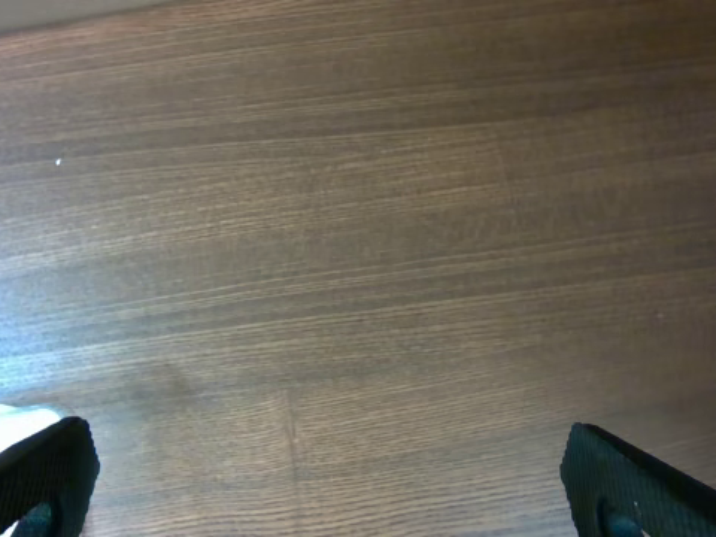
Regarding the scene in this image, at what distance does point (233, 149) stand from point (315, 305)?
0.397ft

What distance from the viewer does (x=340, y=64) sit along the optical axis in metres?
0.34

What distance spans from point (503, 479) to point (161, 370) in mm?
222

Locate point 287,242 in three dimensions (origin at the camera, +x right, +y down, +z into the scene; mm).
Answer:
(-47, -17, 318)

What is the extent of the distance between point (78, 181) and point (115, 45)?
0.10m

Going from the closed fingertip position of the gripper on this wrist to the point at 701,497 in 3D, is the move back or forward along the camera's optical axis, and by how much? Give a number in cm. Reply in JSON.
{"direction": "back", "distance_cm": 2.7}

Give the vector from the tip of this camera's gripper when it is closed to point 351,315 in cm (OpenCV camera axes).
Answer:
(0.1, -0.4, 21.8)

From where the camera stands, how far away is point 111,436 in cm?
29.0

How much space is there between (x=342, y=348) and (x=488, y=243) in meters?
0.12

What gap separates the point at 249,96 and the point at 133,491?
0.881 ft

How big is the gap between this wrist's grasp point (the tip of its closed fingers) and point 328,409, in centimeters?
21.4

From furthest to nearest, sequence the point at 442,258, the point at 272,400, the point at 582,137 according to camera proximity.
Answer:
the point at 582,137 > the point at 442,258 > the point at 272,400

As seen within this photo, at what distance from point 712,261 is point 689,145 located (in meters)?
0.08

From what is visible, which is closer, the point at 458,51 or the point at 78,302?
the point at 78,302

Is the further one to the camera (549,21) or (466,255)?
(549,21)

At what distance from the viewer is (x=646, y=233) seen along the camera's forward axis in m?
0.34

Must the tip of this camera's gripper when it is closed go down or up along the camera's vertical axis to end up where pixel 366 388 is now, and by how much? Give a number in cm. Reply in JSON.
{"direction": "down", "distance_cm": 4.1}

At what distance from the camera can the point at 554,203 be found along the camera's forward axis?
335mm

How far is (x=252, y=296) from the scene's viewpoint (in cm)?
31.1

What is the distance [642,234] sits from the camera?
33.5 centimetres

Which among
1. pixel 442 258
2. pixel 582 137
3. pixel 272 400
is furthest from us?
pixel 582 137

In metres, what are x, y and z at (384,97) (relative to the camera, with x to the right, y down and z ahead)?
(0.018, -0.120, 0.341)

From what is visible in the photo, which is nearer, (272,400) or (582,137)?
(272,400)

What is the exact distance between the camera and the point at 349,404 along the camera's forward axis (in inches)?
11.91

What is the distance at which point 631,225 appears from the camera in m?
0.34

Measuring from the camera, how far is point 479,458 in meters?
0.30

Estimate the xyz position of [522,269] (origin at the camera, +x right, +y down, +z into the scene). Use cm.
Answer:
(10.8, 0.0, 32.5)
